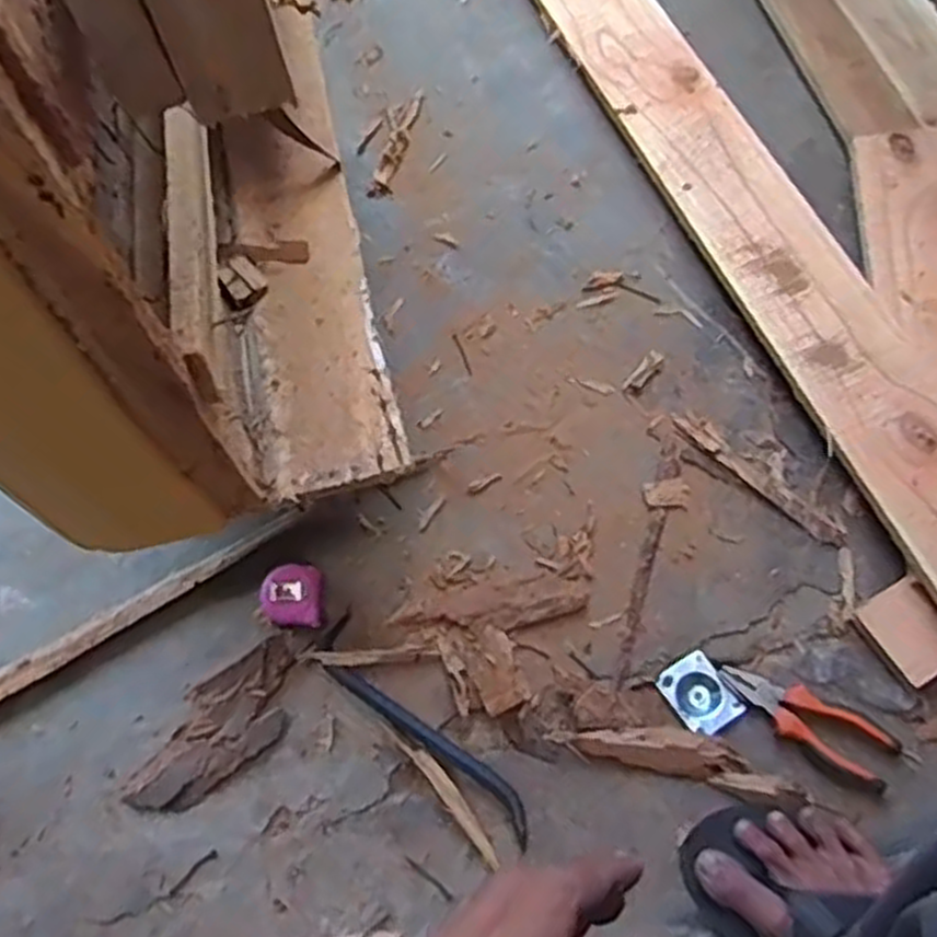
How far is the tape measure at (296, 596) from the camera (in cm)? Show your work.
Opposite edges: (259, 596), (324, 596)
True span parallel to the image plane ≈ 6.3 cm
Apparent span = 324 - 259 = 65 px
Focal length ≈ 870 px
Distance from the camera = focal length · true span / apparent span = 870 · 6.3 / 65 = 84.3 cm
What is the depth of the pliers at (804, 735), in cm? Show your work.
Opposite edges: (724, 683), (883, 781)
True span parallel to the image plane ≈ 16.9 cm
Apparent span = √((883 - 724)² + (781 - 683)²) = 187 px
Distance from the camera = focal length · true span / apparent span = 870 · 16.9 / 187 = 78.6 cm
